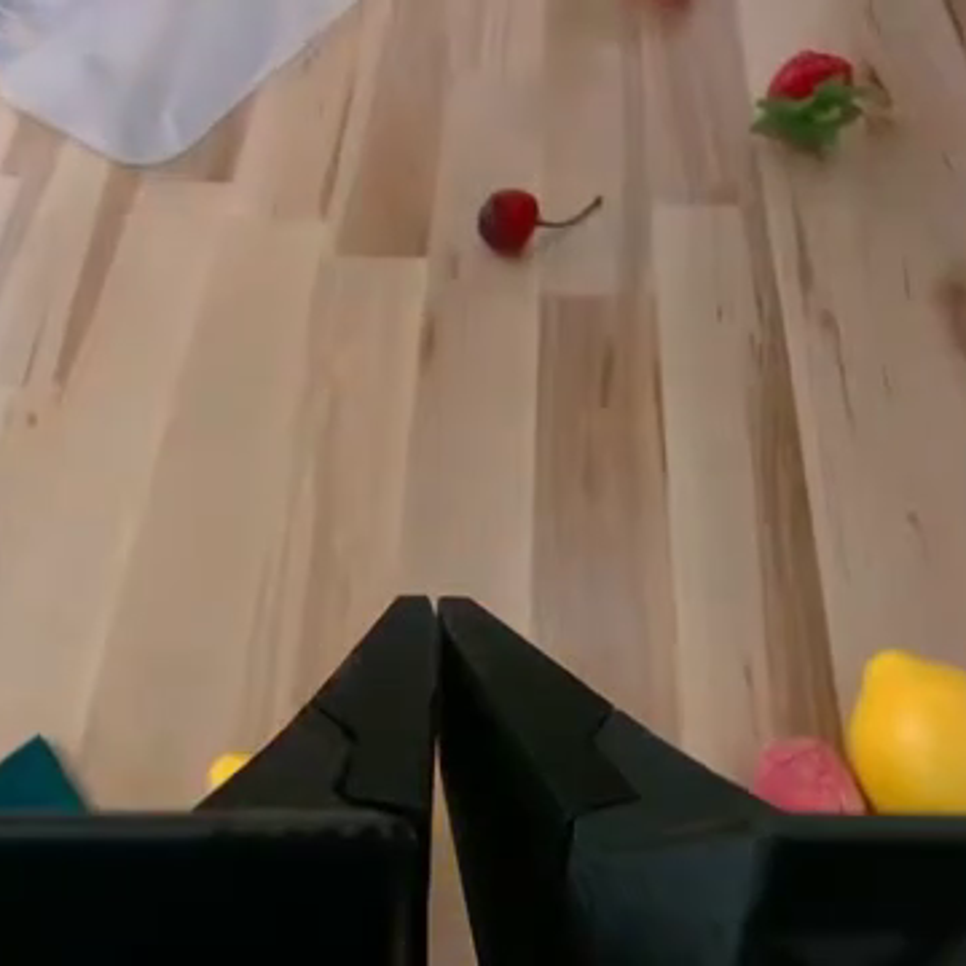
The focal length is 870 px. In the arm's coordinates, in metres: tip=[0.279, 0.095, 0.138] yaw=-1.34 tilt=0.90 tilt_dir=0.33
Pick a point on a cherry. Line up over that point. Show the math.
Cherry: pixel (516, 218)
Going straight down, the gripper lands at: (477, 845)
Offset right in the image ≈ 0.028 m
Offset up in the image ≈ 0.220 m
Image right, in the arm's axes = (cos(yaw), sin(yaw)) = (cos(-1.34), sin(-1.34)) = (0.229, -0.973)
Image up, in the arm's axes = (-sin(yaw), cos(yaw)) = (0.973, 0.229)
Move = offset right × image right + offset up × image up = 0.028 × (0.229, -0.973) + 0.220 × (0.973, 0.229) = (0.220, 0.023) m
Target = tip + move = (0.279, 0.095) + (0.220, 0.023) = (0.499, 0.118) m
Distance to move = √(0.220² + 0.023²) = 0.221 m
Lined up already (within 0.02 m)? 0.221 ≥ 0.02, so no
